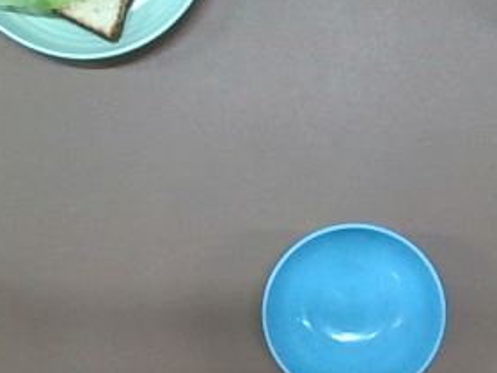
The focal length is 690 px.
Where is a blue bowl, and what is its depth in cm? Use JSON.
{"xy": [352, 297], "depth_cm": 55.3}
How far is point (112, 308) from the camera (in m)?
0.561
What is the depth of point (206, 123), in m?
0.534
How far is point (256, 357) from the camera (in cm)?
56.9
